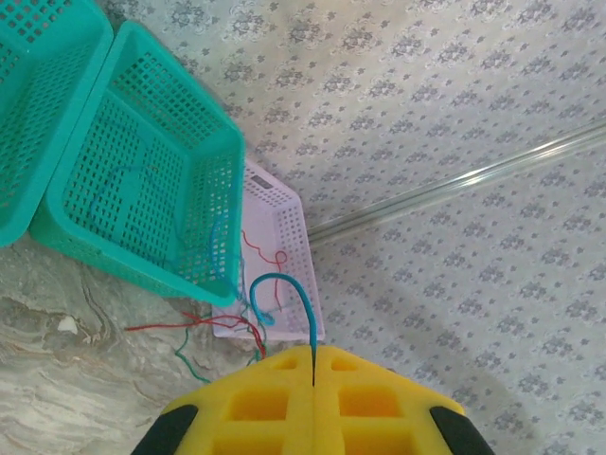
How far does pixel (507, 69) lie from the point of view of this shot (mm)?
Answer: 673 millimetres
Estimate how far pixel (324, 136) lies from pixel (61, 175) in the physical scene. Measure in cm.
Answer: 52.6 centimetres
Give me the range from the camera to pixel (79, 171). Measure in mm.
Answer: 472 millimetres
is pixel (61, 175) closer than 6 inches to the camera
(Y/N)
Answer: N
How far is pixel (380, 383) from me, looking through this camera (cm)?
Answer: 7.1 centimetres
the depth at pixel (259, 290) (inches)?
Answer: 29.6 inches
